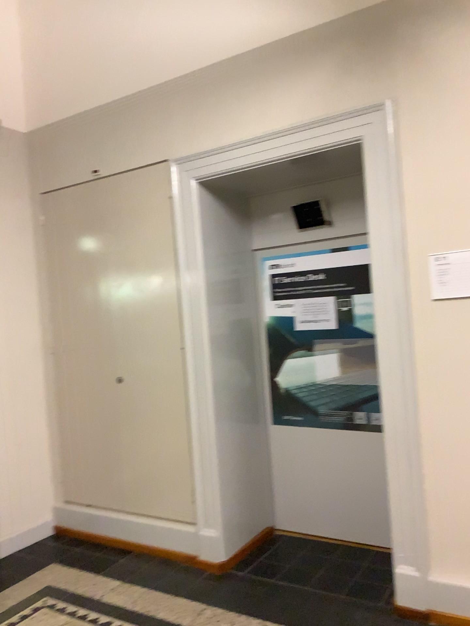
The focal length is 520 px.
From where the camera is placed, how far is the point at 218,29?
3045 millimetres

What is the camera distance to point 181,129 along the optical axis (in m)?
3.23

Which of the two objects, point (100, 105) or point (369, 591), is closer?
point (369, 591)

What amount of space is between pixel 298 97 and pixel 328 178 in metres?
0.63

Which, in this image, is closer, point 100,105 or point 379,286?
point 379,286

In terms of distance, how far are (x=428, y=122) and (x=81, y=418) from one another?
2971 millimetres

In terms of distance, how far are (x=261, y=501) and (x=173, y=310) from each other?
4.63 feet

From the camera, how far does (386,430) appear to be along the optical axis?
2.60m

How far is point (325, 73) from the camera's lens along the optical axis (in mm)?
2725

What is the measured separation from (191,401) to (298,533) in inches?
48.2

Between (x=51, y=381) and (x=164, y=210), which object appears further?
(x=51, y=381)

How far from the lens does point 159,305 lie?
337 centimetres

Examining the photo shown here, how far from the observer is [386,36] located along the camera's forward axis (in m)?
2.56

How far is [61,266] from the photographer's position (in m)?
3.84

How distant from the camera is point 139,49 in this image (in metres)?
3.39

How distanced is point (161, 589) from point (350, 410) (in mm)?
1538

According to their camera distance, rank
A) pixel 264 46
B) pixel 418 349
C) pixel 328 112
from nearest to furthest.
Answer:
pixel 418 349 → pixel 328 112 → pixel 264 46

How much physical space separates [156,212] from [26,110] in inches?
58.3

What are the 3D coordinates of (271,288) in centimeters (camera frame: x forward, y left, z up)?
(361, -26, 12)

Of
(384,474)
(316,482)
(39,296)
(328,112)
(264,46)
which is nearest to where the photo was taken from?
(328,112)

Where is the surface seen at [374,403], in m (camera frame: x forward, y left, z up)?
(3.30, -0.89, -0.62)

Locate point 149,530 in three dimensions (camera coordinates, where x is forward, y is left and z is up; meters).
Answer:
(3.42, 0.56, -1.48)

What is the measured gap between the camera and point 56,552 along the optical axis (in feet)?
11.5
